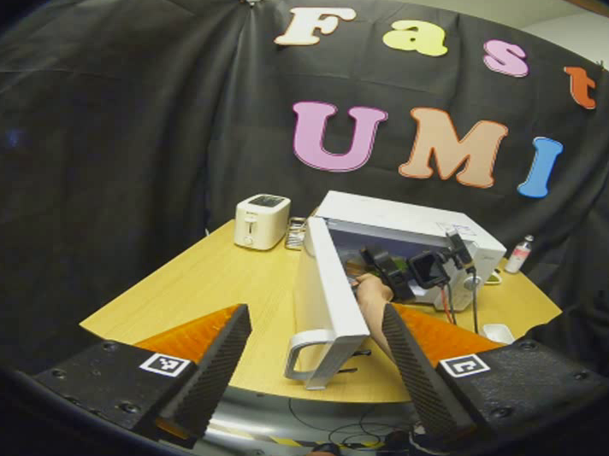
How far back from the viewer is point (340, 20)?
0.678 m

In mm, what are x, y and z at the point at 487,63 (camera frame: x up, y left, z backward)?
(663, -653, -639)

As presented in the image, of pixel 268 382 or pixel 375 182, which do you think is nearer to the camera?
pixel 268 382

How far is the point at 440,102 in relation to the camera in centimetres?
73.8

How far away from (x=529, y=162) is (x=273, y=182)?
3.174 ft

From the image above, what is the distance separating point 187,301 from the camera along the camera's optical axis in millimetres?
552

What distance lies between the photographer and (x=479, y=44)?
2.043ft

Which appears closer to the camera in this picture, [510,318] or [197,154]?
[510,318]

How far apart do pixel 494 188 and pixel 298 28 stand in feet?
3.171

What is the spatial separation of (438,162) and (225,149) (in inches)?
29.79

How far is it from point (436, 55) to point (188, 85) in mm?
879

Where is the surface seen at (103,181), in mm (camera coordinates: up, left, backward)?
(133, 569, -605)

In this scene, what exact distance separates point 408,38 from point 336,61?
11.78 inches

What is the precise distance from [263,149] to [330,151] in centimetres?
23.7

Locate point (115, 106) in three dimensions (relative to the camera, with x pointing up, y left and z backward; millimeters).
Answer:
(358, 529, -538)

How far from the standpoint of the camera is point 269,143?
0.904 metres

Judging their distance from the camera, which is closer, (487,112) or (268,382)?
(268,382)

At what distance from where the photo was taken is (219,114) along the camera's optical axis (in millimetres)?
883

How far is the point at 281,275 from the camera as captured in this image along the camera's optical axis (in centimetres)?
71.7

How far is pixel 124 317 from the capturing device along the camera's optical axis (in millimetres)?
454

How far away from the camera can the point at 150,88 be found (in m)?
0.611
